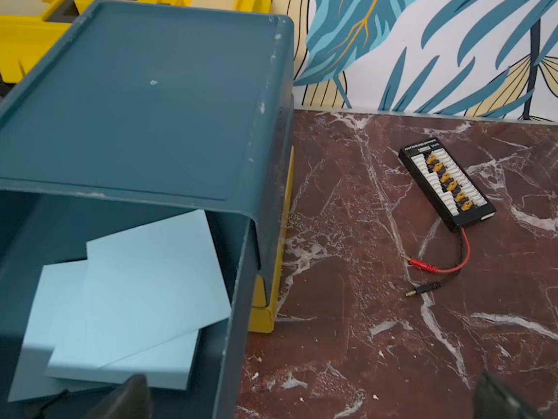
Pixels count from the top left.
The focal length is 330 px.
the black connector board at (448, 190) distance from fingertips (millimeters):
426
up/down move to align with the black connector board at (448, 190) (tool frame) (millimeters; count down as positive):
107
